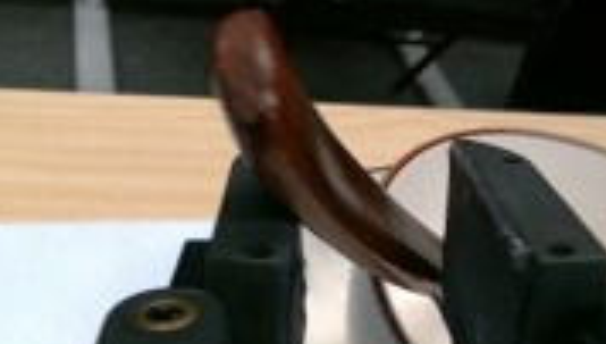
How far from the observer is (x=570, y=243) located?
0.079 metres

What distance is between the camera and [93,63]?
1402 mm

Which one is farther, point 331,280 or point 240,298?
point 331,280

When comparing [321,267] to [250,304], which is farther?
[321,267]

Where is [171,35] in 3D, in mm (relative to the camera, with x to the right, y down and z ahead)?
(-279, -291, 1615)

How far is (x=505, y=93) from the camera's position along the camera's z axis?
1687mm

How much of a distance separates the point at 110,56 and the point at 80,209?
1.216m

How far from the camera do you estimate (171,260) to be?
0.243 m

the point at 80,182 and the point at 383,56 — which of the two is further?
the point at 383,56

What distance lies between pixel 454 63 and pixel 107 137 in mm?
1515

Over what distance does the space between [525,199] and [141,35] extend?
1.568 meters

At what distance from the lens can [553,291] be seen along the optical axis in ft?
0.250

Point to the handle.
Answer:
[304, 154]

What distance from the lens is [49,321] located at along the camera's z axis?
21.3 centimetres

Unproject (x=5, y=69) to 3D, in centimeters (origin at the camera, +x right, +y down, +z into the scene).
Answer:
(-55.2, -18.9, 140.0)

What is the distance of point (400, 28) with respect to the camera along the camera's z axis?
3.509 feet

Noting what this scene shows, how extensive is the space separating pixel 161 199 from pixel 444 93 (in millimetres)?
1381

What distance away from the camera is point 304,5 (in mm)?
1039
